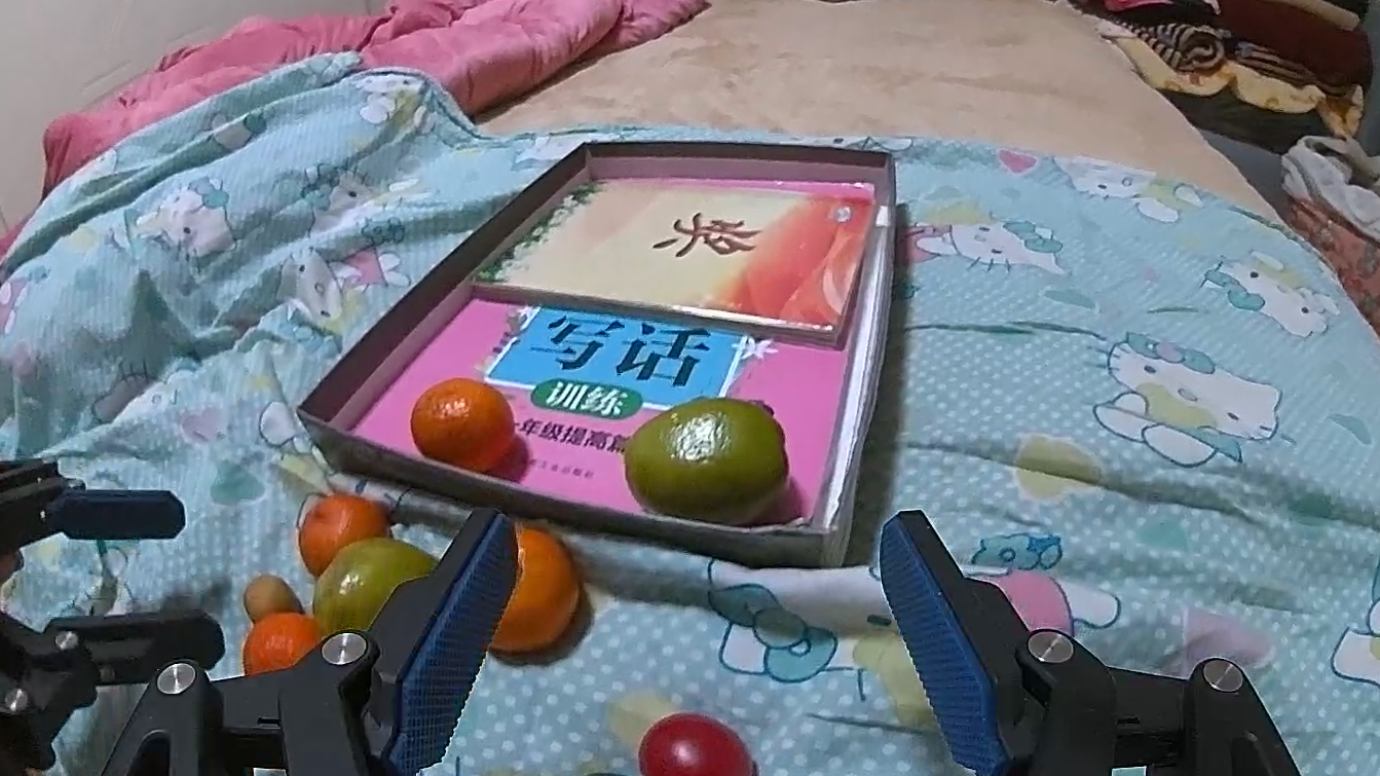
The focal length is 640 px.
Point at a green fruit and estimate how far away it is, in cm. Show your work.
Position in the image: (707, 458)
Edge pixels: (624, 461), (787, 461)
Size in pixels = 787 - 624 = 163 px
Physical size: about 5.2 cm
Depth = focal length * physical size / size in pixels = 640 * 5.2 / 163 = 20.4 cm
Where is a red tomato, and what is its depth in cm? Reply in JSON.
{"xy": [696, 765], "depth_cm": 13.5}
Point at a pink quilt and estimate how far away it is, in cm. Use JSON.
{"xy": [490, 32], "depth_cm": 70.8}
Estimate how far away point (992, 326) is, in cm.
27.4
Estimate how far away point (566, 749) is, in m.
0.15
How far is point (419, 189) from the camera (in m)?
0.49
